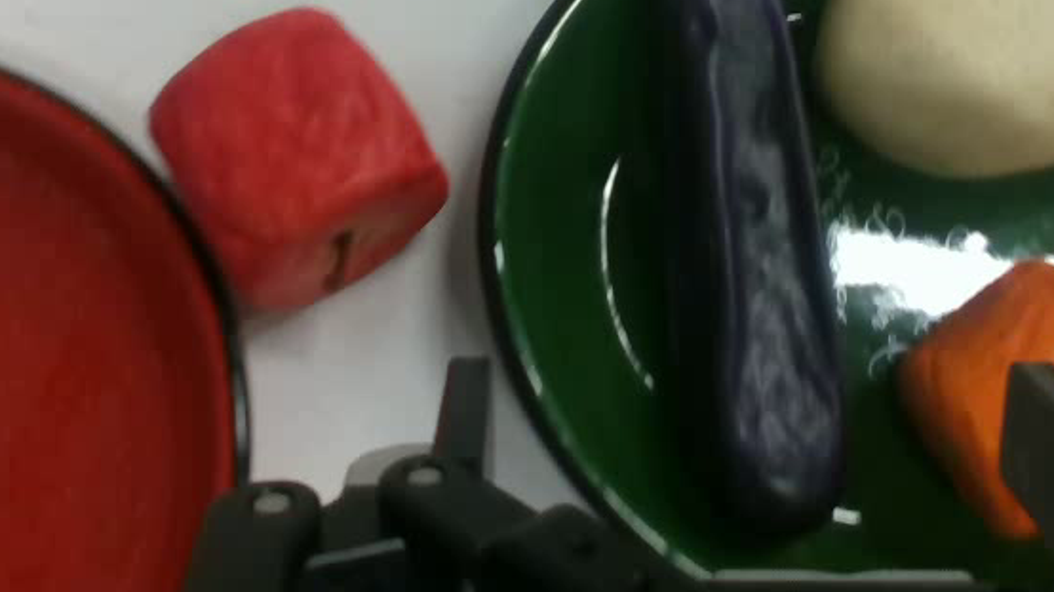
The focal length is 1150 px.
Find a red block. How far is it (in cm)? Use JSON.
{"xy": [295, 155], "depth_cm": 27.9}
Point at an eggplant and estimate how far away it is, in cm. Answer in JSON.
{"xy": [750, 202], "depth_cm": 28.5}
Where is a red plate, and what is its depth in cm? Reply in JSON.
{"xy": [63, 391], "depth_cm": 31.2}
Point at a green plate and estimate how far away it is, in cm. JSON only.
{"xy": [558, 223], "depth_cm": 31.7}
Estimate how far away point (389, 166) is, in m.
0.284
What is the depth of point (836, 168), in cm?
34.2
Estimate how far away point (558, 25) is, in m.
0.322
